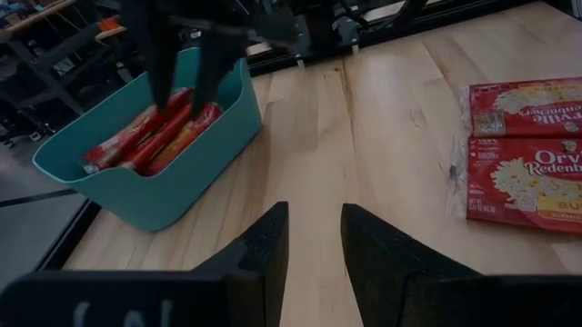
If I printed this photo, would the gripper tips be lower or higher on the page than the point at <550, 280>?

higher

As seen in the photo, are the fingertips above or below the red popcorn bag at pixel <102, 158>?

below

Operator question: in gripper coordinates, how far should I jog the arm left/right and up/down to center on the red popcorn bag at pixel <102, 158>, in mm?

239 millimetres to the left and 54 millimetres down

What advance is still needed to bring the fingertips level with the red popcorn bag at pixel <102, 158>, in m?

0.233 metres

